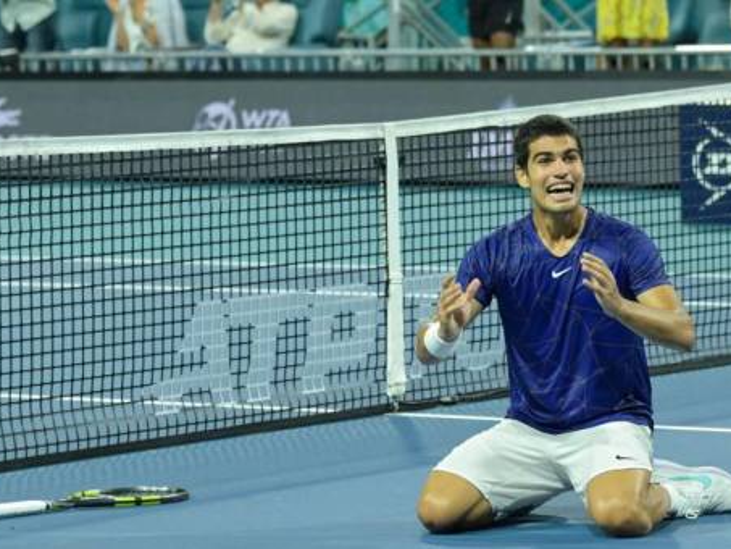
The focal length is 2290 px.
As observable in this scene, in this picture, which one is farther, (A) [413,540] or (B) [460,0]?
(B) [460,0]

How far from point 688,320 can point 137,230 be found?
12430 mm

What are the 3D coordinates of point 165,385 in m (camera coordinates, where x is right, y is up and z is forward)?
(-1.02, -0.57, 11.73)

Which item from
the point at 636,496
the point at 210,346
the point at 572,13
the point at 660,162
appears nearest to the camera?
the point at 636,496

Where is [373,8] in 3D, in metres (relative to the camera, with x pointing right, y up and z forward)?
(0.08, 2.72, 23.50)

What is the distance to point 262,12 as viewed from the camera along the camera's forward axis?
889 inches

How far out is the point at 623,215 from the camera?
17611 millimetres

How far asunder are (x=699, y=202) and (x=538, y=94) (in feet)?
9.16

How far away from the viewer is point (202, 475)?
984cm

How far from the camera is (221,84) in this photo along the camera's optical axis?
21.9m

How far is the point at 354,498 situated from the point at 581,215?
1.60 meters

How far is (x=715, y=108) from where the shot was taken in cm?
1775

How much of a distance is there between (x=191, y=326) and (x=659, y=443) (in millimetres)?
3781

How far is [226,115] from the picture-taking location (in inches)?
860

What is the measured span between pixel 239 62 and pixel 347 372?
36.1 feet

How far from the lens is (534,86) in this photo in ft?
66.8

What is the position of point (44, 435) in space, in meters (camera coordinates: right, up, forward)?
(-1.51, -0.75, 10.75)

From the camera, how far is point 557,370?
8472mm

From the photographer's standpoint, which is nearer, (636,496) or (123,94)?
(636,496)

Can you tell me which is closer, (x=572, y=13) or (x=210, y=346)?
(x=210, y=346)

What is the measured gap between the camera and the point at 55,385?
39.8 ft

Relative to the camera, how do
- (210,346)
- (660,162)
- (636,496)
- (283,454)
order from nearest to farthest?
(636,496)
(283,454)
(210,346)
(660,162)

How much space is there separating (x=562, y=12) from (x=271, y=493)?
45.9 ft
